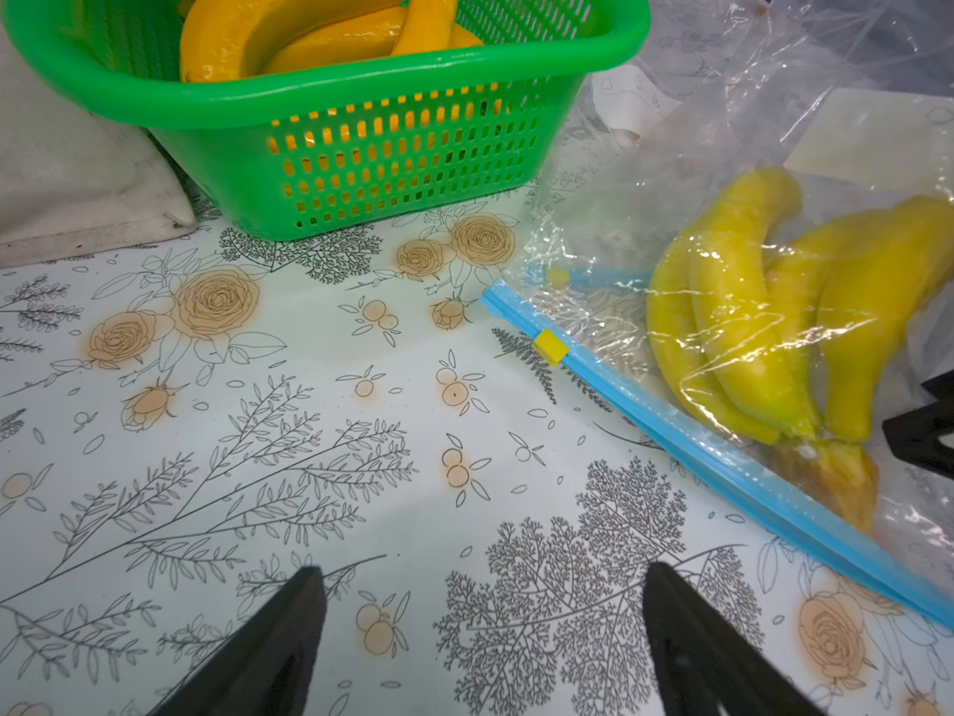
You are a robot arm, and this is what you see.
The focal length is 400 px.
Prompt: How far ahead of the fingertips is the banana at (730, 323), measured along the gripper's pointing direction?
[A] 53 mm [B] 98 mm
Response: B

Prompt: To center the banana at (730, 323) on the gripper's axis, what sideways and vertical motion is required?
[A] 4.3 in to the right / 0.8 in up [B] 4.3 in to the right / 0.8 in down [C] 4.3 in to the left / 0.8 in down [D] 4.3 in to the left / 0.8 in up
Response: A

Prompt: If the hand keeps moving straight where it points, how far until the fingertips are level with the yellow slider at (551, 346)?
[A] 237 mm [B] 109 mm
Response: B

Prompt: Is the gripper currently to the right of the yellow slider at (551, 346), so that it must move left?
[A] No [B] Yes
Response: A

